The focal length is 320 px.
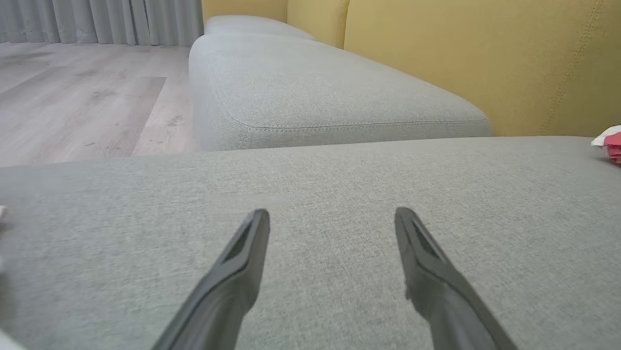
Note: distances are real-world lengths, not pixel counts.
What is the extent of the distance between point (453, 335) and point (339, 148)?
257 millimetres

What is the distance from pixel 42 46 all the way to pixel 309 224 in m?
3.554

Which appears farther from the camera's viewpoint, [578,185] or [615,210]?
[578,185]

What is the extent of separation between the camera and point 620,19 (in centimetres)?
50.1

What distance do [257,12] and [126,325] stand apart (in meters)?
2.741

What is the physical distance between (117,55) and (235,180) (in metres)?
2.949

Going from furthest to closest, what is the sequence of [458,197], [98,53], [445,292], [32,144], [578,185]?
[98,53], [32,144], [578,185], [458,197], [445,292]

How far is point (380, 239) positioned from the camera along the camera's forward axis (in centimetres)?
16.9

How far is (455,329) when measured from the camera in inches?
2.50

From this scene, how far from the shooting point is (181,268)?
145mm

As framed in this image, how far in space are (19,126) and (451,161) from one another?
155.9 centimetres

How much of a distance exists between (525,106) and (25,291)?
30.01 inches

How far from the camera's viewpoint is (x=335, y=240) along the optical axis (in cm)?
16.7

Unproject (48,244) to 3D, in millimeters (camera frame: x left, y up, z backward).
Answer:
(128, -34, -156)

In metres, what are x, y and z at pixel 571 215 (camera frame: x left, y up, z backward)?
(-0.182, -0.028, -0.203)

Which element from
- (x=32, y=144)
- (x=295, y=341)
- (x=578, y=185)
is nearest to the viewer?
(x=295, y=341)

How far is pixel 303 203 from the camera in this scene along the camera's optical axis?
20.0 centimetres

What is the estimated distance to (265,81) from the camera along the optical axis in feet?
1.977

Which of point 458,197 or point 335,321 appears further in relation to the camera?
point 458,197

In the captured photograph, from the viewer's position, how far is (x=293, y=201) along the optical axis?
201 mm

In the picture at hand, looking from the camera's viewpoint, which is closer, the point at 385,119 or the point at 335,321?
the point at 335,321

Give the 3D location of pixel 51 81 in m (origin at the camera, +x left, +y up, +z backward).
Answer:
(1.426, 0.518, -1.805)

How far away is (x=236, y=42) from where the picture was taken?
3.278 ft
